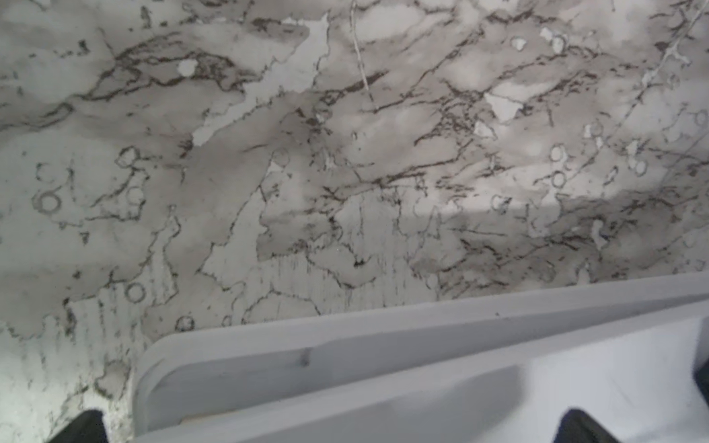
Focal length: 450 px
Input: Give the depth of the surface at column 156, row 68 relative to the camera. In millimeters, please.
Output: approximately 109 mm
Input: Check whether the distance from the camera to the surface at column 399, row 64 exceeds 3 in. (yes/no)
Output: yes
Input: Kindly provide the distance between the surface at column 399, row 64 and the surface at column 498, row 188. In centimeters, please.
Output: approximately 4.9 cm
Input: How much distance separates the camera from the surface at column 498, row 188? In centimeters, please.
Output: approximately 14.6 cm
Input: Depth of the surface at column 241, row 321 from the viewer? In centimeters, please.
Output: approximately 13.1 cm
